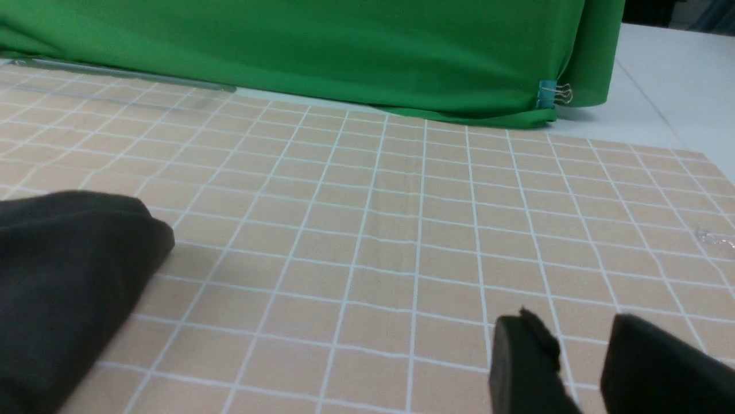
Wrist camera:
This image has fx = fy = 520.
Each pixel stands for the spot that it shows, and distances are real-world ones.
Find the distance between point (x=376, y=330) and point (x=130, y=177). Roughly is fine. I'd say 0.27m.
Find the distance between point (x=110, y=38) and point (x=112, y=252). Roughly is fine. I'd say 0.44m.
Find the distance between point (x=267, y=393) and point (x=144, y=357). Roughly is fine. I'd say 0.07m.
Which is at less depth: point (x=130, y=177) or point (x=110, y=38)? Point (x=130, y=177) is nearer.
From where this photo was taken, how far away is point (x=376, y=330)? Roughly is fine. Estimated at 0.32m.
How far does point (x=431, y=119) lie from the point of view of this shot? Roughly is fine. 0.62m, roughly.
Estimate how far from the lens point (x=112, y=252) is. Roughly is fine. Around 0.30m.
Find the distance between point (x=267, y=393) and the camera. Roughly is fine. I'd say 0.28m.
